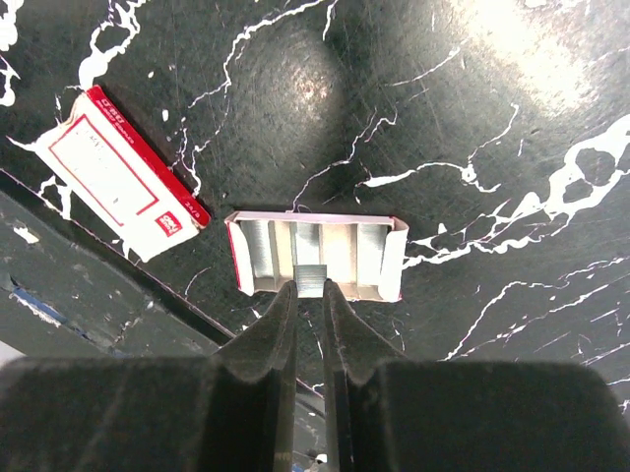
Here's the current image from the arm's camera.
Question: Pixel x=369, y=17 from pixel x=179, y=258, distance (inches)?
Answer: around 5.4 inches

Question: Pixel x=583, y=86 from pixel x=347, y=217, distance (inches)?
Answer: around 3.6 inches

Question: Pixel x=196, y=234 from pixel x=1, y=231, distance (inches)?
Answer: around 5.0 inches

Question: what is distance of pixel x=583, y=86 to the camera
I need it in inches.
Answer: around 4.9 inches

